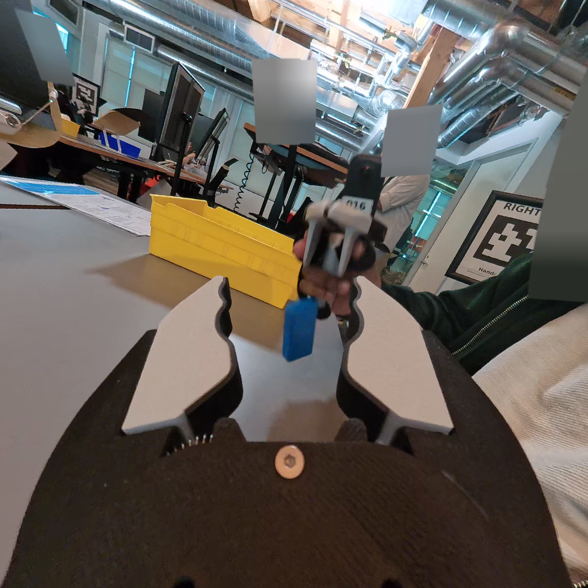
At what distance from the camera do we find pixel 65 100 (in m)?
2.048

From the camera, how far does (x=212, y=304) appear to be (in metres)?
0.102

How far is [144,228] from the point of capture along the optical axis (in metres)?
0.560

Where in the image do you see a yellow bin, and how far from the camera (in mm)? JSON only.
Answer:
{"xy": [222, 235], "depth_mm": 412}

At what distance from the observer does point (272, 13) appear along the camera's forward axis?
12.545 ft

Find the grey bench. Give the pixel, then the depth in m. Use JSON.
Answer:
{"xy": [64, 286], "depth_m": 0.275}

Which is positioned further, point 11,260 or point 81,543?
point 11,260

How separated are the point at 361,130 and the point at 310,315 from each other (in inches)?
229.45

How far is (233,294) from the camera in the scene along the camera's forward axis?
433mm

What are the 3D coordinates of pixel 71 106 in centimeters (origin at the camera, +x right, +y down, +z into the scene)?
(-191.9, -161.5, 212.7)

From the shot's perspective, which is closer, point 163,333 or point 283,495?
point 283,495

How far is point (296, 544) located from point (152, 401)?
4.7cm

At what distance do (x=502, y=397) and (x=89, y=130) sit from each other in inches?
152.75

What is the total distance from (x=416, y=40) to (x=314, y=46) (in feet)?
5.976

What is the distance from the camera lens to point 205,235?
1.363 ft

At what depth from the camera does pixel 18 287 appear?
0.244 meters

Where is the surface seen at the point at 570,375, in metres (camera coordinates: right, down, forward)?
(0.248, 0.073, 0.222)

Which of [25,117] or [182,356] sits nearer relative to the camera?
[182,356]

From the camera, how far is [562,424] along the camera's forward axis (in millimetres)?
208
